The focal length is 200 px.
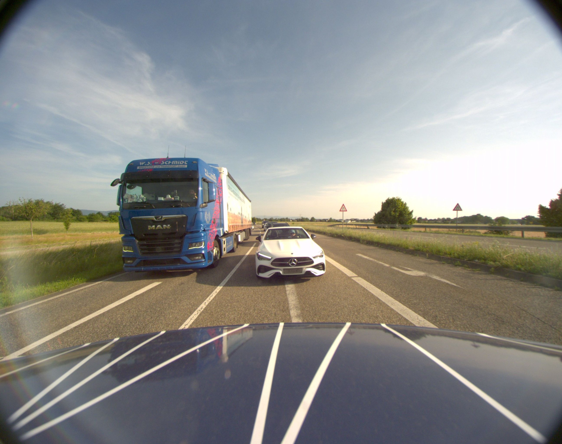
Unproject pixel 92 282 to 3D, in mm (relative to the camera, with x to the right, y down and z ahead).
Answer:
(-5765, 1754, 5983)

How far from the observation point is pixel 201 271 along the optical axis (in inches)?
226

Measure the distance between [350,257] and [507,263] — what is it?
4656mm

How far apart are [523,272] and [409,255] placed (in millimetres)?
3560

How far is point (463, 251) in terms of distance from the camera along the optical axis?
6.47m

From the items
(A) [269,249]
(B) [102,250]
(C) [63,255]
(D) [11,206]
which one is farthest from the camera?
(D) [11,206]

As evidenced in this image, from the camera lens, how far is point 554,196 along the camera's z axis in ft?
59.4

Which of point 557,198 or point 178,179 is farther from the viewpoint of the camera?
point 557,198

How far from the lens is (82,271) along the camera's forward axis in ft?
25.9

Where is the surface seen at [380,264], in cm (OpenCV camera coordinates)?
(363, 149, 730)

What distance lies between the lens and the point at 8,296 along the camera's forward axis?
17.8 feet

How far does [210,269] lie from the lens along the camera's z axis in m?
6.54

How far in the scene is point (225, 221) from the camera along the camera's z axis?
855 cm

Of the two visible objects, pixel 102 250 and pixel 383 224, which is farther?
pixel 383 224

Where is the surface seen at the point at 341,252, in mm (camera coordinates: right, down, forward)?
(3099, 1471, 10261)

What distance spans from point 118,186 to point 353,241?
517 inches

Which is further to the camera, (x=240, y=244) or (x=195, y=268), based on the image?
(x=240, y=244)

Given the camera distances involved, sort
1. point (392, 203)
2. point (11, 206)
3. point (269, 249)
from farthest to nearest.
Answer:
point (392, 203), point (11, 206), point (269, 249)

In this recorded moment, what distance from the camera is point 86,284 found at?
18.9 ft

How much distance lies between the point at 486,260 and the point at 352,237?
9.10m

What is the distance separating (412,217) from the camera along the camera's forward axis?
1223 inches

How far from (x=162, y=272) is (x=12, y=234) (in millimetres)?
45908

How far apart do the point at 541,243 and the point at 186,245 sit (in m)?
17.9
